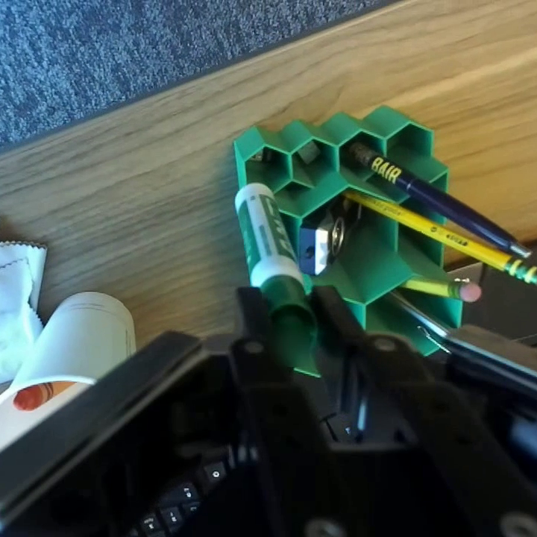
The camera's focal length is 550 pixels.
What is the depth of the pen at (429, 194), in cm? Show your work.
Real size ≈ 10.7 cm
Endpoints: (348, 146), (529, 255)
Size in pixels = √((529 - 348)² + (255 - 146)²) = 211 px
Depth = focal length × real size / size in pixels = 550 × 10.7 / 211 = 27.9 cm
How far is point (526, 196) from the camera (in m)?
0.347
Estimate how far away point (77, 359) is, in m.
0.291
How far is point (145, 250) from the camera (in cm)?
36.0
